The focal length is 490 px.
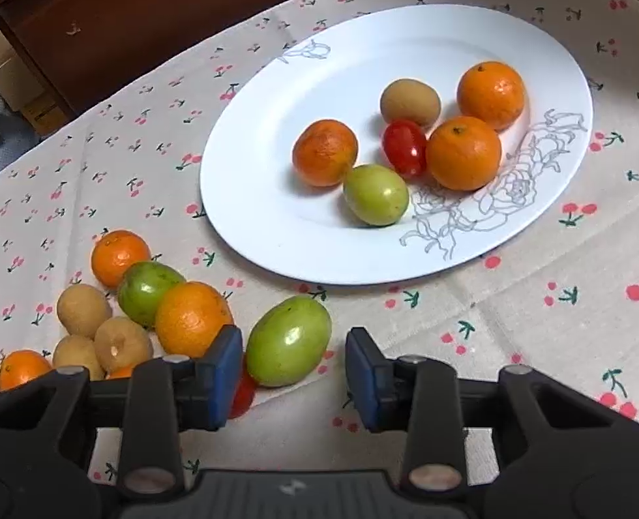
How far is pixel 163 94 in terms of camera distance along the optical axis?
13.88 inches

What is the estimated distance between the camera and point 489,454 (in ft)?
0.439

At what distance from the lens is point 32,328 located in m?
0.251

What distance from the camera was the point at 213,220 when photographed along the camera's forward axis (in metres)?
0.228

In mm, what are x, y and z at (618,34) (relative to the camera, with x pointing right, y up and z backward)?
(166, 119, -208)

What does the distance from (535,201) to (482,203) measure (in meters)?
0.022

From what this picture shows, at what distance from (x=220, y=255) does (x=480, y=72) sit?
150 millimetres

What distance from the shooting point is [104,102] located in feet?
1.267

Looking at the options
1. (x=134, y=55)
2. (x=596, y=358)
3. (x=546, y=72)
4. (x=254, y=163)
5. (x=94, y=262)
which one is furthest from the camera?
(x=134, y=55)

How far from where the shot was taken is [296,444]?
0.163 metres

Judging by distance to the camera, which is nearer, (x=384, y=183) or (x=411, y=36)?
(x=384, y=183)

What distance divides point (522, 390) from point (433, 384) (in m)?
0.017

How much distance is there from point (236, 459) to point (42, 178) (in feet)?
1.011

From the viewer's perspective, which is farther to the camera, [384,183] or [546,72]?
[546,72]

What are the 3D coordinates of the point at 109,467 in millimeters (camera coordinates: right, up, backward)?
(-87, -90, -178)

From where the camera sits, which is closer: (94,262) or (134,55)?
(94,262)

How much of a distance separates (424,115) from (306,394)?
13.3 centimetres

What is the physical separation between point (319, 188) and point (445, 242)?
76mm

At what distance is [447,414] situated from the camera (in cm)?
7.8

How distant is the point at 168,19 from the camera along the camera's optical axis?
15.57 inches

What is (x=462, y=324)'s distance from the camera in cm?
16.8

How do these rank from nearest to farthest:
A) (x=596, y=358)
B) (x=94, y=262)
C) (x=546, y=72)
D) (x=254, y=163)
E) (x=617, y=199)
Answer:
(x=596, y=358)
(x=617, y=199)
(x=546, y=72)
(x=94, y=262)
(x=254, y=163)

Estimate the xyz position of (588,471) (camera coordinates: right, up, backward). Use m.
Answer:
(0.038, -0.030, -0.056)
